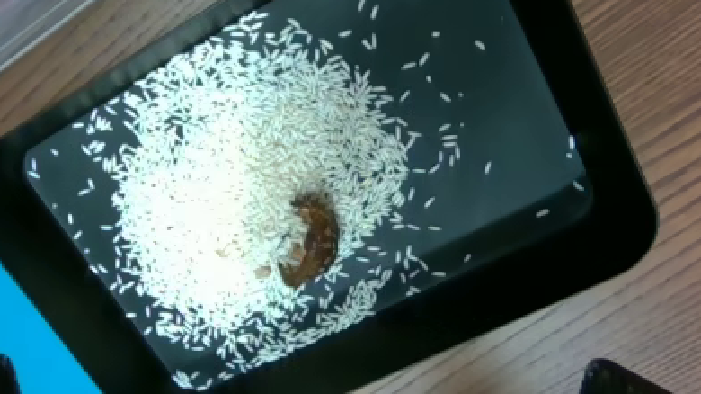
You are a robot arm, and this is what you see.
Quick one: the spot at pixel (326,252) nearer the lens than the spot at pixel (633,290)? Return a boolean.
True

What's the z-distance of the spot at pixel (124,214) from the camera?
Approximately 0.293 meters.

How far is the spot at pixel (633,290) located from the spot at pixel (326,252)?
Approximately 0.168 meters.

I need to know if the spot at pixel (480,188) is closer than 0.6 meters to the camera. Return a boolean.
True

The spot at pixel (576,200) — depth?
Approximately 0.300 meters.

How far is it from the spot at pixel (576,200) over to the spot at pixel (581,304)?
Approximately 0.063 meters.

Depth of the spot at pixel (103,182) from the viewer?
Approximately 0.287 meters.

